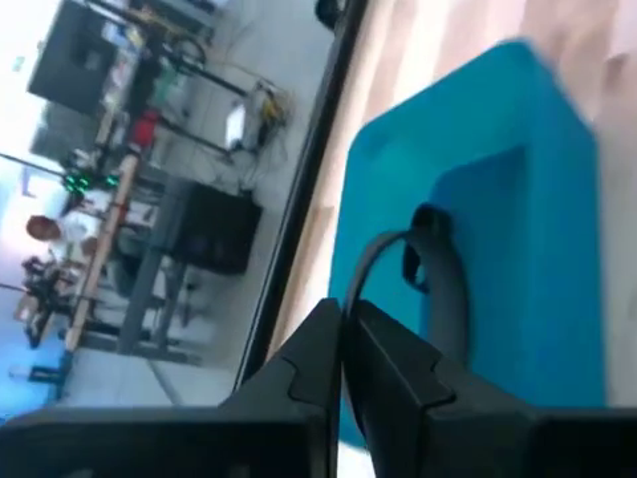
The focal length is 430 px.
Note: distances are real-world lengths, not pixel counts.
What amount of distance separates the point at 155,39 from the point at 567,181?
3437mm

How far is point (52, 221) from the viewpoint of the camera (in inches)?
110.69

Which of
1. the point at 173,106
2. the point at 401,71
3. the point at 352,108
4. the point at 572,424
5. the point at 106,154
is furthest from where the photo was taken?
the point at 173,106

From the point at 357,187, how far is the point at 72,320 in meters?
2.907

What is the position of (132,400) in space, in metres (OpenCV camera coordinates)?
(-1.733, 1.498, 3.904)

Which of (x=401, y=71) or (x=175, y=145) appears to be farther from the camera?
(x=175, y=145)

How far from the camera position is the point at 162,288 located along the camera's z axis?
3.171m

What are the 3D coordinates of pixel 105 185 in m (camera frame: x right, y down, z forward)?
(-1.509, -0.379, 2.990)

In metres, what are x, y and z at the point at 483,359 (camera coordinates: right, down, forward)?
(0.088, 0.064, 0.230)

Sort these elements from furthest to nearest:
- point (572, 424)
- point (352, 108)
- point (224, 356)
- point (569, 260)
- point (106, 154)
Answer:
1. point (106, 154)
2. point (224, 356)
3. point (352, 108)
4. point (569, 260)
5. point (572, 424)

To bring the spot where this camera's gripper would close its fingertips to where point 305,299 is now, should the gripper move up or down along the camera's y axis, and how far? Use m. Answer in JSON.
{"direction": "down", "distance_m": 0.036}

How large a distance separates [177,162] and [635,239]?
14.124 ft

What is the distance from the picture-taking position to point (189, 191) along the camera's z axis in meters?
2.626

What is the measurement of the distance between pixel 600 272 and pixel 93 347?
309.8cm

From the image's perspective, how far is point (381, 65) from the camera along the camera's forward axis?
0.418 m

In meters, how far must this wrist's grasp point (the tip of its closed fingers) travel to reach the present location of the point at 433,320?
0.156

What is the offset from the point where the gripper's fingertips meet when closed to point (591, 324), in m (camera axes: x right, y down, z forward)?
(0.106, 0.015, 0.070)

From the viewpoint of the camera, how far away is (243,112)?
11.358 ft

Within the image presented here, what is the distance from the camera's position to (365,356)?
3.37 inches

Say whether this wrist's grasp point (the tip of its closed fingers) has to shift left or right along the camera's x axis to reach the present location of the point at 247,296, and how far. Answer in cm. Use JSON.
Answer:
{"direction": "left", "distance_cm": 44.7}

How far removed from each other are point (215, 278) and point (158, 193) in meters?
0.737

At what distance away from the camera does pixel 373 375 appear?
0.081 meters

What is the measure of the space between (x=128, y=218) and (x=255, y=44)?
7.041 feet

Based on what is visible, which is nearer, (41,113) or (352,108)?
(352,108)

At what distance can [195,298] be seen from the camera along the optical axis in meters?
3.392

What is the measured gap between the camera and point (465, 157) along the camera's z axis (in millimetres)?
276

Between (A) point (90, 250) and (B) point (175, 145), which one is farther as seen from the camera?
(B) point (175, 145)
